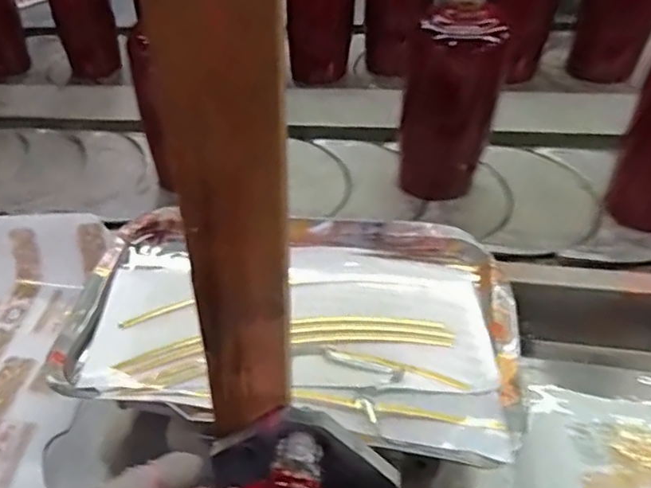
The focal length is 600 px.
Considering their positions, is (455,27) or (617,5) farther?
(617,5)

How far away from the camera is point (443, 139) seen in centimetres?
58.7

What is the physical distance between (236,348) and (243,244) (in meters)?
0.059

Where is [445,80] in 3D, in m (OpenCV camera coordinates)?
(0.096, -0.138, 0.552)

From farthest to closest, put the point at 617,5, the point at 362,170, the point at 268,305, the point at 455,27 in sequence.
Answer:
the point at 617,5
the point at 362,170
the point at 455,27
the point at 268,305

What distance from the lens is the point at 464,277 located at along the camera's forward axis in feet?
1.523

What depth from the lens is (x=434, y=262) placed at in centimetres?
47.4

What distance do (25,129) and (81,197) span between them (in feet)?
0.603

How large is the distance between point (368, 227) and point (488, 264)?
0.092 meters

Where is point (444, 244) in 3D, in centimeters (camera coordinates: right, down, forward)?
(8.5, 0.3, 47.6)

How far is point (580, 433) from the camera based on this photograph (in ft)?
1.441

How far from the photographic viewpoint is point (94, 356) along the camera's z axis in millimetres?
396

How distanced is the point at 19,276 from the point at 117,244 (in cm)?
14.2

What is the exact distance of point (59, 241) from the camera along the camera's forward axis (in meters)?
0.528

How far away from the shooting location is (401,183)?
0.624 meters

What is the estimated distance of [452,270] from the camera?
1.543 feet

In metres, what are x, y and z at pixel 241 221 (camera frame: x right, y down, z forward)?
(-0.033, -0.008, 0.224)

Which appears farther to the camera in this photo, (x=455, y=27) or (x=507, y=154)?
(x=507, y=154)

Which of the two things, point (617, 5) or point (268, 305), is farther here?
point (617, 5)

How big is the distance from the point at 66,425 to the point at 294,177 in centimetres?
33.6

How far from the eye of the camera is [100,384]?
1.211 ft

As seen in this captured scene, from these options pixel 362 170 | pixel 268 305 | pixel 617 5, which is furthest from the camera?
pixel 617 5

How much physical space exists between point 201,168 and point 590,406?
14.47 inches
